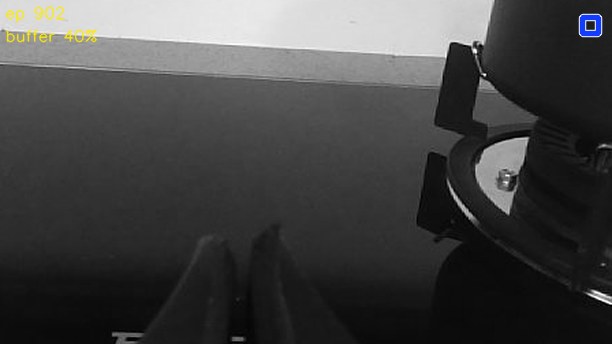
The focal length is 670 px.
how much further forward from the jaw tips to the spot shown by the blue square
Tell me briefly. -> Still 140 mm.
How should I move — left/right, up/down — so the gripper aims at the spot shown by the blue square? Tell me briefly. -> About 128 mm right and 9 mm up.
